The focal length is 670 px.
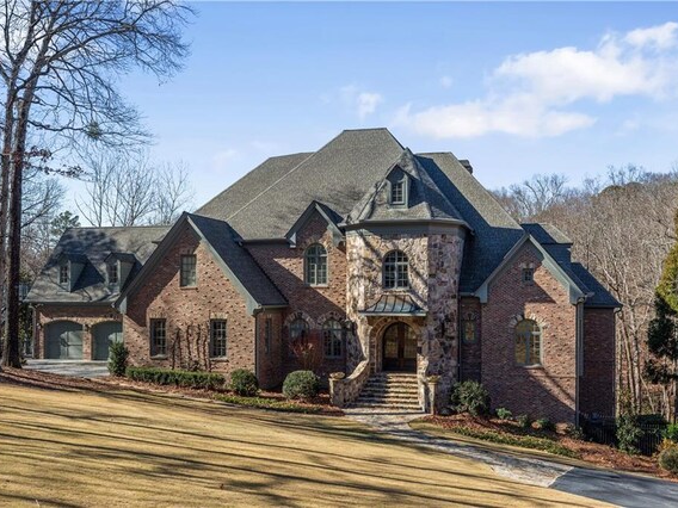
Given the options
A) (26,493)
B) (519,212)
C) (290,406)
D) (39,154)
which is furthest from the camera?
(519,212)

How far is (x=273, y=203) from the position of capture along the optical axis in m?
32.1

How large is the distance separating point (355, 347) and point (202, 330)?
654 centimetres

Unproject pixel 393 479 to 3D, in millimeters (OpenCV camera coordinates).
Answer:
(1197, 4992, 14789)

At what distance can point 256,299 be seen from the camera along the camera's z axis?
27459 millimetres

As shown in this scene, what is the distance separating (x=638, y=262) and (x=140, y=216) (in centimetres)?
4206

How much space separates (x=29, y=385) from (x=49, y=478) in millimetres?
12059

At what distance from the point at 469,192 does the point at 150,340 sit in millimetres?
15971

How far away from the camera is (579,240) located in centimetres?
5137

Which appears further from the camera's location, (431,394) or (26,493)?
(431,394)

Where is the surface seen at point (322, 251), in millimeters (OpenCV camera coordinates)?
(-719, -133, 29789)

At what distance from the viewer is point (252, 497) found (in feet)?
38.5

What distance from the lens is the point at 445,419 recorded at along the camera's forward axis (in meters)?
24.7

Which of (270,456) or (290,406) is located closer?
(270,456)

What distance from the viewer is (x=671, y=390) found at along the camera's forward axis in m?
40.9

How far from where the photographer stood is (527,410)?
87.0 ft

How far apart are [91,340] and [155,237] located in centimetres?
655

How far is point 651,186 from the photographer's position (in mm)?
62654

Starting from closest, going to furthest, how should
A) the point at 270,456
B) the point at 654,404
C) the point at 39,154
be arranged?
the point at 270,456, the point at 39,154, the point at 654,404

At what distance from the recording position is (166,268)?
95.9ft

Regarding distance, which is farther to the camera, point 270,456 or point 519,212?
point 519,212

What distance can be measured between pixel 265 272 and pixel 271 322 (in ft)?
8.23

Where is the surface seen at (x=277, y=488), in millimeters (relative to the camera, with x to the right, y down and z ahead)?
(-1163, 4434, 12630)
